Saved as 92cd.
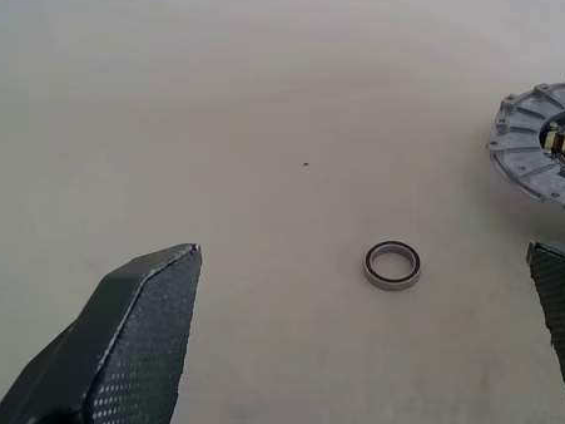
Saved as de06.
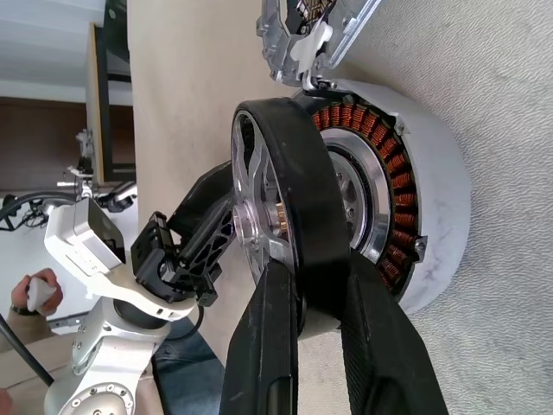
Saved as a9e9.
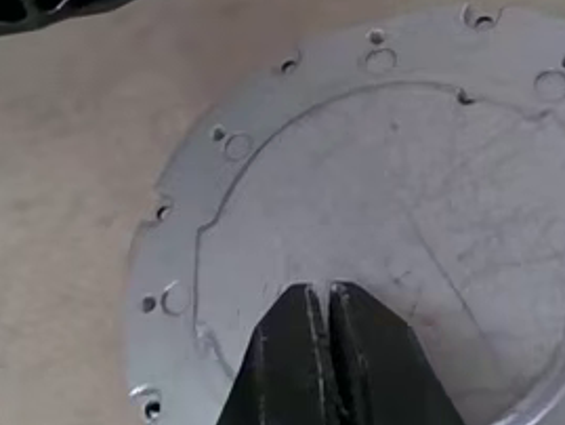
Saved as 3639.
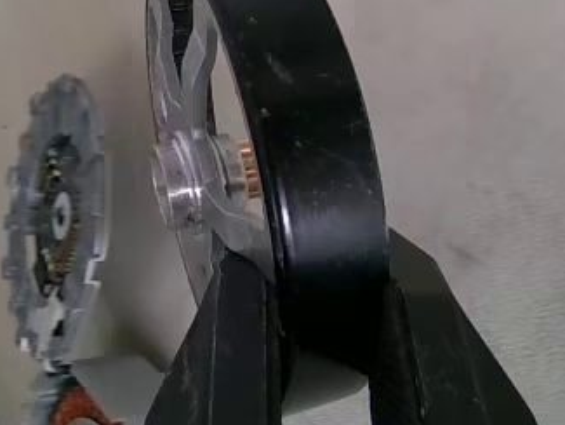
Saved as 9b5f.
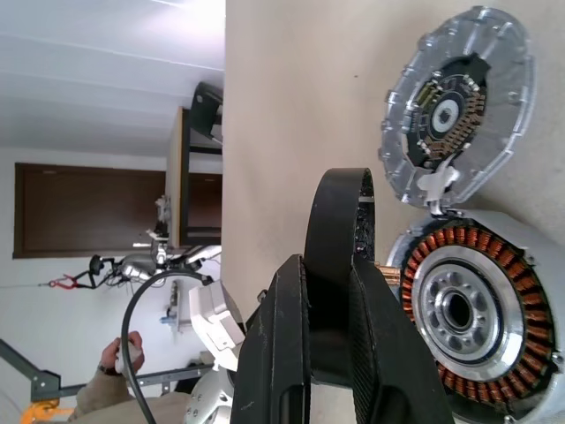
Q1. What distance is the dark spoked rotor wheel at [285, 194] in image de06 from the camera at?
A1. 3.0 in

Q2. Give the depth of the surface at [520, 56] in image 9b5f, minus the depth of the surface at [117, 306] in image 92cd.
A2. 2.4 in

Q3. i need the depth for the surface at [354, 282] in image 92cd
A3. 6.9 in

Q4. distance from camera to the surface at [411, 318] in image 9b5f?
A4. 7.4 in

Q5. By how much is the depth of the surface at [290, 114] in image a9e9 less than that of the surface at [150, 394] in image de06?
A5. 16.2 in

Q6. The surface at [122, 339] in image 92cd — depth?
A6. 2.6 in

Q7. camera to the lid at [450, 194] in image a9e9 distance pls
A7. 4.2 in

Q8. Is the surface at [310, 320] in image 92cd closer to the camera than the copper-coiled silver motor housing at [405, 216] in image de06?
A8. no

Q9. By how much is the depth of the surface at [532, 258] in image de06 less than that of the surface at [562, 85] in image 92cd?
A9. 4.5 in

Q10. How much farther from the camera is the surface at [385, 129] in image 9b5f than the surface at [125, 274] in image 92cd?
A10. 5.0 in

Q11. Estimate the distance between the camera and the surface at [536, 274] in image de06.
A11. 3.8 in

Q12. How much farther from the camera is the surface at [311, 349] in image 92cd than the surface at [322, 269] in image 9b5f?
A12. 2.6 in

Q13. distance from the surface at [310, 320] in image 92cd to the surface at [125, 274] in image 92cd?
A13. 3.8 in

